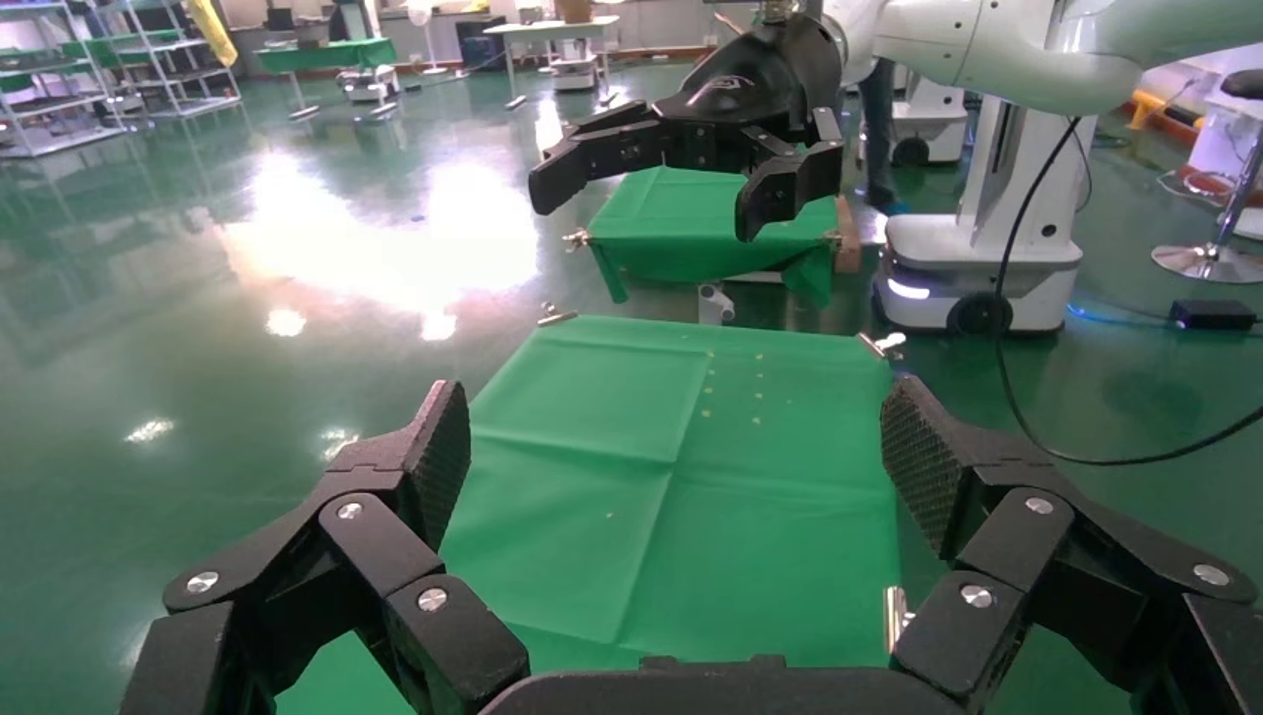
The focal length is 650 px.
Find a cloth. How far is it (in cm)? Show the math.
Location: (660, 230)
Endpoints: (590, 233), (824, 237)
Span in pixels = sqrt((824 - 590)^2 + (237 - 233)^2) = 234 px
Physical span: about 49.7 cm
Depth = focal length * physical span / span in pixels = 650 * 49.7 / 234 = 138.1 cm
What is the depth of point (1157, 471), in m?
1.458
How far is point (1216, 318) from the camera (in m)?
1.968
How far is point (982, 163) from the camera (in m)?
1.806
